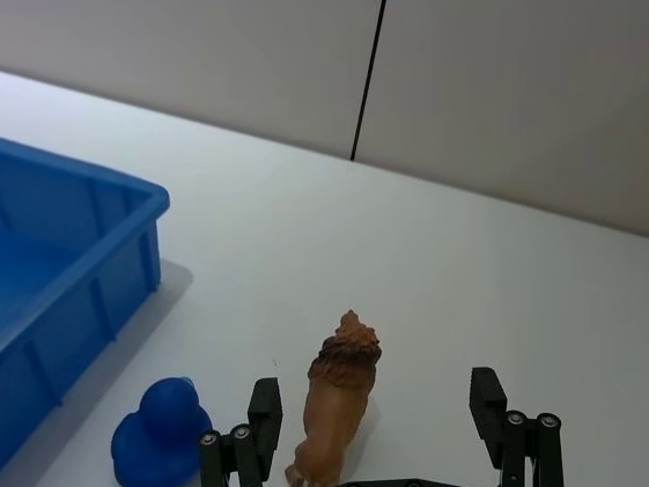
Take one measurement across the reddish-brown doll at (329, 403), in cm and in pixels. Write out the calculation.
Physical size ≈ 3.0 cm
Edges: (307, 396), (363, 414)
Size in the image = √((363 - 307)² + (414 - 396)²) = 59 px
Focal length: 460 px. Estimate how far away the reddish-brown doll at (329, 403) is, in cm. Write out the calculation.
Distance from the camera = focal length · physical size / size in the image = 460 · 3.0 / 59 = 23.4 cm
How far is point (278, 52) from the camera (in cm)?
46.8
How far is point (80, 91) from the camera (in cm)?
52.8
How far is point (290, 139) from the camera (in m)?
0.53
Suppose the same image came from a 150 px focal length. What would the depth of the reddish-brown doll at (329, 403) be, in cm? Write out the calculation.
Distance from the camera = focal length · physical size / size in the image = 150 · 3.0 / 59 = 7.6 cm
